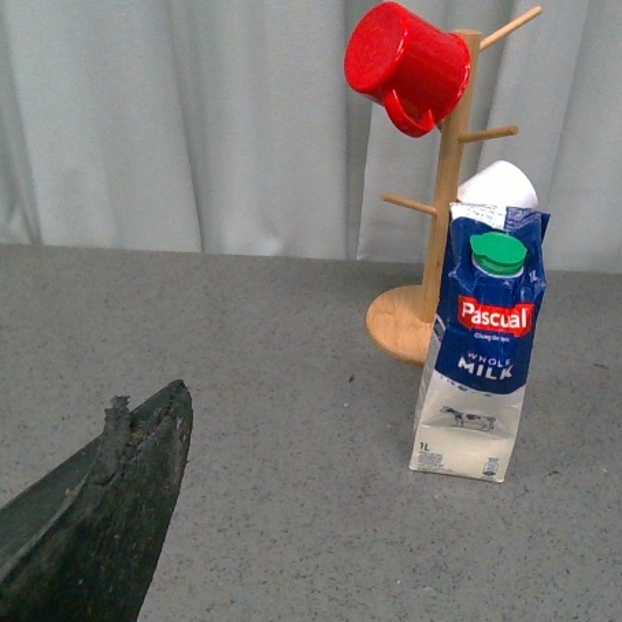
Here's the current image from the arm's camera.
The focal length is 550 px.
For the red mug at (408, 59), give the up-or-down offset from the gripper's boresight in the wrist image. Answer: Up: 1.0 in.
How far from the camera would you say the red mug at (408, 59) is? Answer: Approximately 14.7 in.
